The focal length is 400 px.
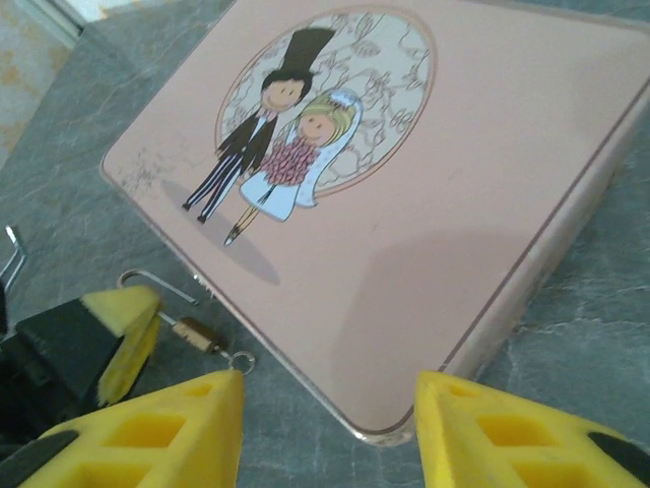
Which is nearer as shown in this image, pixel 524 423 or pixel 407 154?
pixel 524 423

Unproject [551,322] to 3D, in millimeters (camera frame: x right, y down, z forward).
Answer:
(109, 40, 193)

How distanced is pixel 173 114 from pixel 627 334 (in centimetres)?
26.8

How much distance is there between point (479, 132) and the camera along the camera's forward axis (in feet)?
0.501

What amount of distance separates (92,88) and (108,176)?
0.323 meters

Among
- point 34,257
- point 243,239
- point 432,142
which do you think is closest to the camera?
point 432,142

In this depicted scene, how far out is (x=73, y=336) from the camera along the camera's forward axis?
20.9cm

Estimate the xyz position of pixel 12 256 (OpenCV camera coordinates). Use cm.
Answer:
(-32.4, 1.6, 40.2)

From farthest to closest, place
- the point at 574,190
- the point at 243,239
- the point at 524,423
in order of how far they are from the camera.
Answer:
the point at 243,239 > the point at 574,190 > the point at 524,423

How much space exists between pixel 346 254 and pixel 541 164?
7.7cm

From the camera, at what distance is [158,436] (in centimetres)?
7.2

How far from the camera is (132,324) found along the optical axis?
22.3 cm

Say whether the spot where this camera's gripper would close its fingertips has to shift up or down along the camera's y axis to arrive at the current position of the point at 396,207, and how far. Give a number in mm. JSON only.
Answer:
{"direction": "up", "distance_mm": 48}

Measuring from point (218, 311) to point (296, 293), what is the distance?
137 mm

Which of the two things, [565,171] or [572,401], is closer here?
[565,171]

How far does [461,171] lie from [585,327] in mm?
105

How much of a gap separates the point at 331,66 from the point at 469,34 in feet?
0.218

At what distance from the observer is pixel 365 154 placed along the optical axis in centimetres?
17.1

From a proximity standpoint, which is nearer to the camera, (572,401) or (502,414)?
(502,414)

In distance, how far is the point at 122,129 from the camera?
0.419 m

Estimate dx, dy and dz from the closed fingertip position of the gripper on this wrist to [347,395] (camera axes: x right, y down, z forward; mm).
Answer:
(6, 18, 42)

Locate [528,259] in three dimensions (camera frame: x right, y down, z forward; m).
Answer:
(0.065, 0.006, 0.129)

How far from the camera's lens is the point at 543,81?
0.493ft

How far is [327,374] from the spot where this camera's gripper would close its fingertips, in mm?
49

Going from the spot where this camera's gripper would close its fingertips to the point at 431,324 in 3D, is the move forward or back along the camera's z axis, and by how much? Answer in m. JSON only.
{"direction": "forward", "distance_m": 0.040}

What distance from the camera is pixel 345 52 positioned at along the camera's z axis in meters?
0.200

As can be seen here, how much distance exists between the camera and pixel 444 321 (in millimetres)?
132
